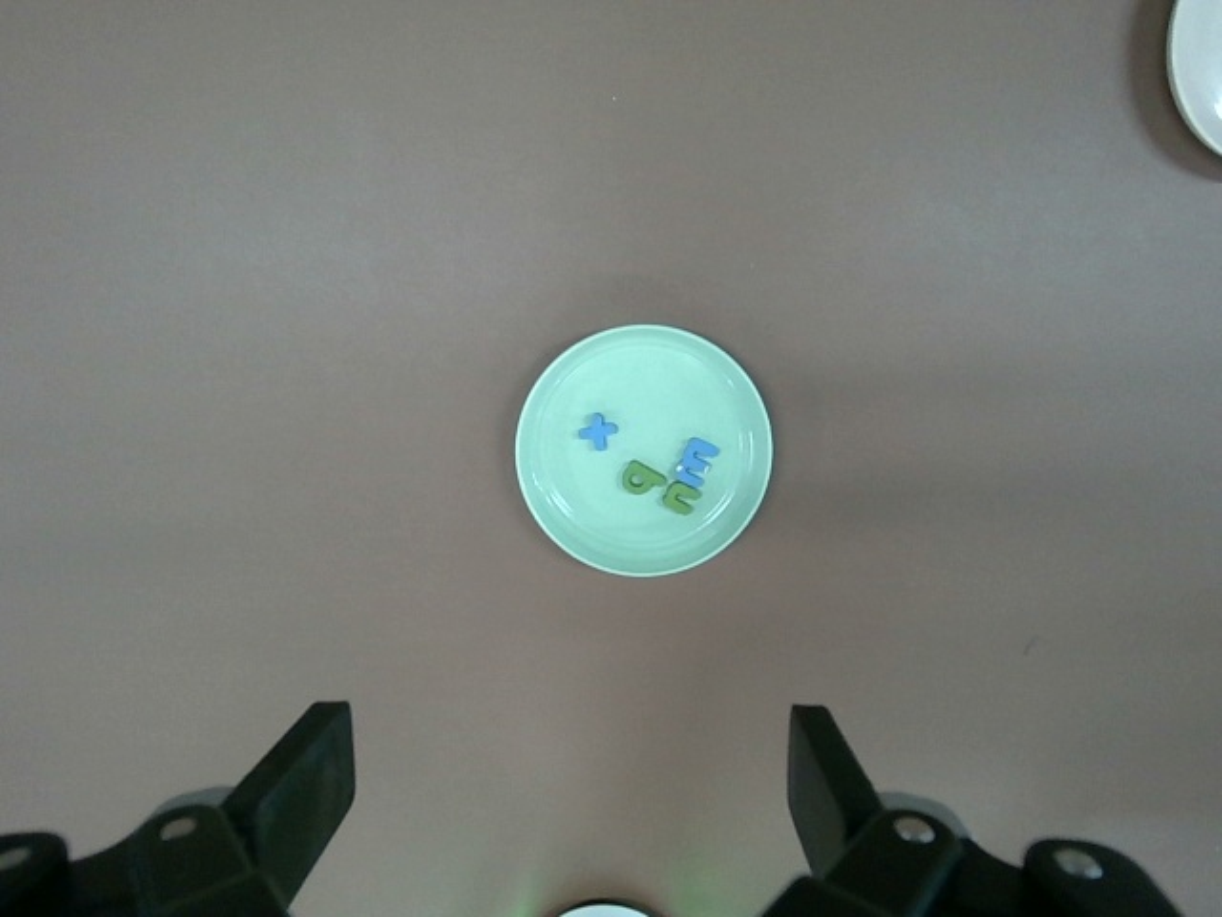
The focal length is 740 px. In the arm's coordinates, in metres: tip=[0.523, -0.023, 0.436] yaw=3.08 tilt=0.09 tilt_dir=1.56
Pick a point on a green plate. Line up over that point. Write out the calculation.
Green plate: pixel (573, 516)
Where the gripper would land: (601, 448)
Gap right in the picture ≈ -0.025 m
Gap up in the picture ≈ -0.057 m
Picture right, in the arm's axes = (cos(yaw), sin(yaw)) = (cos(3.08), sin(3.08)) = (-0.998, 0.062)
Picture up, in the arm's axes = (-sin(yaw), cos(yaw)) = (-0.062, -0.998)
Move = gap right × picture right + gap up × picture up = -0.025 × (-0.998, 0.062) + (-0.057) × (-0.062, -0.998) = (0.028, 0.055) m
Target = tip + move = (0.523, -0.023) + (0.028, 0.055) = (0.551, 0.032) m
Length of the move = √(0.028² + 0.055²) = 0.062 m
Already lined up (within 0.02 m)? 0.062 ≥ 0.02, so no
